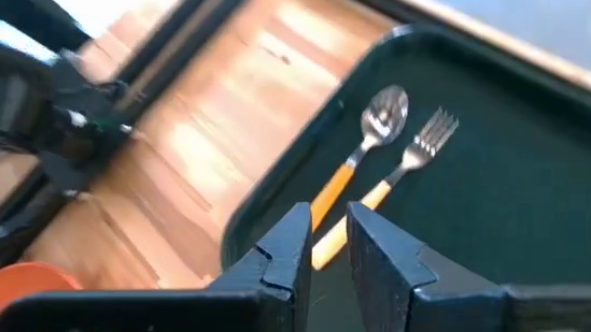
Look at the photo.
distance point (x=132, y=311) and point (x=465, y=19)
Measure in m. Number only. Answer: 0.436
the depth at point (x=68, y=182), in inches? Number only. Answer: 17.7
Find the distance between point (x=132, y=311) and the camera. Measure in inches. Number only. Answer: 1.4
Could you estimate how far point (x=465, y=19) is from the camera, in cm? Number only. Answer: 37.7
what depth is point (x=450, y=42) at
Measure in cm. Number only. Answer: 36.3
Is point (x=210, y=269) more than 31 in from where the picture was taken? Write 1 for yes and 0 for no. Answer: 0
